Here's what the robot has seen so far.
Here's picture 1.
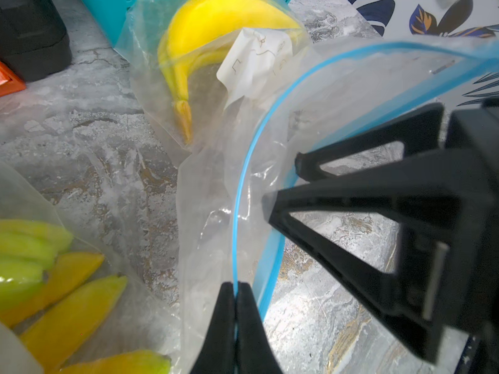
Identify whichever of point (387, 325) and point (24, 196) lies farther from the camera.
point (24, 196)
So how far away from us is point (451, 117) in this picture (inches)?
about 3.1 in
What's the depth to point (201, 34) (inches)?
about 7.4 in
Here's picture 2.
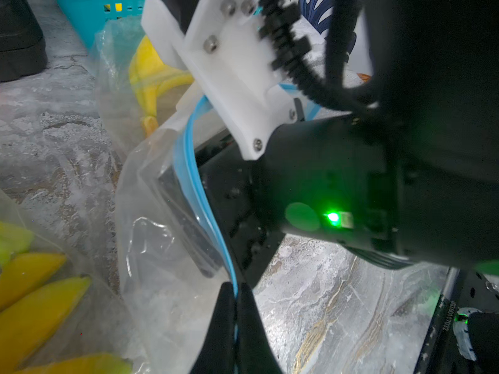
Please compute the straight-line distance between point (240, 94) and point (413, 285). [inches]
about 13.2 in
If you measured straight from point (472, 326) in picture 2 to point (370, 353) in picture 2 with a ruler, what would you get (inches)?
about 5.4 in
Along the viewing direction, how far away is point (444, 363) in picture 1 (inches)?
about 9.4 in
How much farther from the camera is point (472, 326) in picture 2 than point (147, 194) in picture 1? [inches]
2.9 in
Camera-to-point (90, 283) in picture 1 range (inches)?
about 5.9 in
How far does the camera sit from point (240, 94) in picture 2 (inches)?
about 3.5 in
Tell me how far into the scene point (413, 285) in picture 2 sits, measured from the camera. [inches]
about 11.5 in
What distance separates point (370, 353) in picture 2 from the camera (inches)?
about 9.3 in
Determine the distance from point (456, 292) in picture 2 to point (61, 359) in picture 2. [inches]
about 17.5 in
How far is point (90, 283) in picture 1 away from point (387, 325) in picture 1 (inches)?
about 7.3 in
